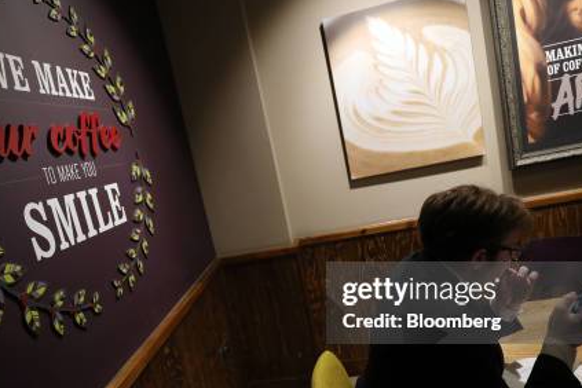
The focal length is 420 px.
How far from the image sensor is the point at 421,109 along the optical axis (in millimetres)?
2380

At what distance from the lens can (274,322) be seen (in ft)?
8.36

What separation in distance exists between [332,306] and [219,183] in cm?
101

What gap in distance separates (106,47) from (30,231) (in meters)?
0.91

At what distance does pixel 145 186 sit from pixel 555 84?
2108 mm

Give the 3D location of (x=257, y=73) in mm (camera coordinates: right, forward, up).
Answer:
(-195, 2408, 680)

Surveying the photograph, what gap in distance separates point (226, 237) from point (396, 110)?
1.21 m

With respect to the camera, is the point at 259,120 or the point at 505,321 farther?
the point at 259,120

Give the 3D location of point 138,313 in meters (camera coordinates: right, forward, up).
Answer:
(-0.54, 1.42, -0.42)

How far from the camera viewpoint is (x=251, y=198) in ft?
8.10

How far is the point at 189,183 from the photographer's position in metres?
2.29

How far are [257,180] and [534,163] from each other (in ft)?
4.89

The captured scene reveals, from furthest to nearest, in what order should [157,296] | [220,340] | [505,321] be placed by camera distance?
[220,340] → [157,296] → [505,321]

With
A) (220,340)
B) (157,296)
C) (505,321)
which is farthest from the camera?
(220,340)

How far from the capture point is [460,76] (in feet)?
7.71

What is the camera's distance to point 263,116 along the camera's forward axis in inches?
94.1

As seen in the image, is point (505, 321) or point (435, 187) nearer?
point (505, 321)

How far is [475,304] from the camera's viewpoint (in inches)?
40.6

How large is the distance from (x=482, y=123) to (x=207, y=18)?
5.25 ft

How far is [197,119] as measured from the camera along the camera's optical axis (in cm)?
241

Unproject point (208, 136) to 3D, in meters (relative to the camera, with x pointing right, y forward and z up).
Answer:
(-0.48, 2.42, 0.33)

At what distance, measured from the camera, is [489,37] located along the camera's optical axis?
2362 mm

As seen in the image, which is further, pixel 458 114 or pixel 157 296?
pixel 458 114
